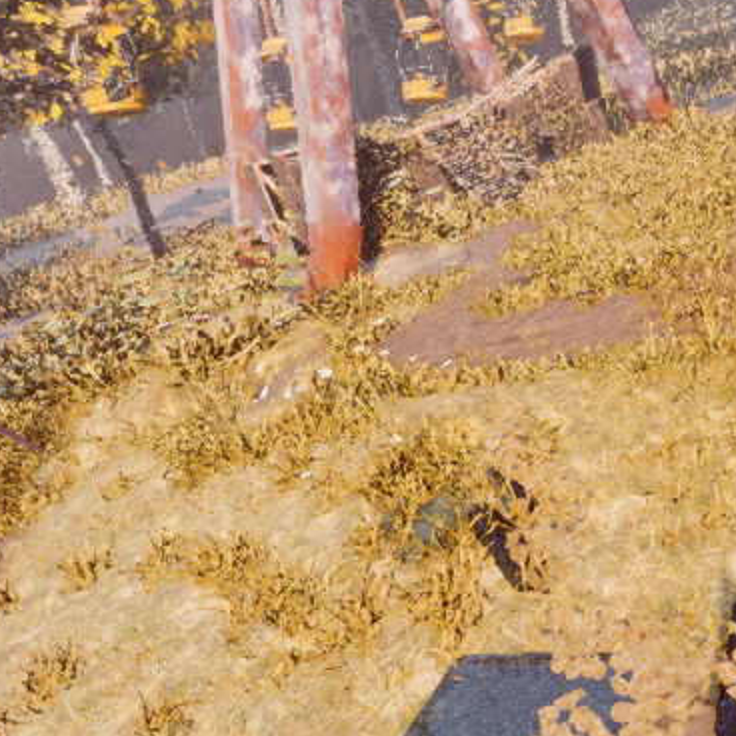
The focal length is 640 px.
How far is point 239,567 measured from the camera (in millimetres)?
8444

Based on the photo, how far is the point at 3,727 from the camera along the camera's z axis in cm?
731

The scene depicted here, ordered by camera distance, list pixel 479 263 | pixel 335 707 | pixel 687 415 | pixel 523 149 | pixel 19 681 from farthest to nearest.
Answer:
pixel 523 149, pixel 479 263, pixel 19 681, pixel 687 415, pixel 335 707

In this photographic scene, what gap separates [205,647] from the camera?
23.7 feet

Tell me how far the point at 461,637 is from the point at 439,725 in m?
0.87

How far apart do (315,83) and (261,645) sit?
1609cm

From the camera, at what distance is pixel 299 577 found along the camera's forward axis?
7638 millimetres

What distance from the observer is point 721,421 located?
247 inches

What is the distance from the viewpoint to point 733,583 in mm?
4879

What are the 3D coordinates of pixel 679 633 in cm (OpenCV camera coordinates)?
(259, 220, 486)

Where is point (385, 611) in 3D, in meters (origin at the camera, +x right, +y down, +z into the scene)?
(0.21, 2.59, 6.63)

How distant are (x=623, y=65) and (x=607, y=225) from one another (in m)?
10.7

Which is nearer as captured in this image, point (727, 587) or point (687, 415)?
point (727, 587)

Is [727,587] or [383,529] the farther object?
[383,529]

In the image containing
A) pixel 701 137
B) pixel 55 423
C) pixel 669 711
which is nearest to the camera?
pixel 669 711

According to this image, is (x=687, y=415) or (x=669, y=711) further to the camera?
(x=687, y=415)

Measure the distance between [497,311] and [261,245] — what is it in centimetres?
810

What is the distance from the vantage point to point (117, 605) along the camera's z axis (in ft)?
28.6

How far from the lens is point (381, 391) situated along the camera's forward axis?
10.6 m

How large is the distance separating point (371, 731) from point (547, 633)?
1747 millimetres

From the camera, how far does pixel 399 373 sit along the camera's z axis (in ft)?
33.4

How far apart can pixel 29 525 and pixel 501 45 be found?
1697 inches

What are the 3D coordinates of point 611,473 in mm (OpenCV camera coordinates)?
(2723, 1177, 6760)
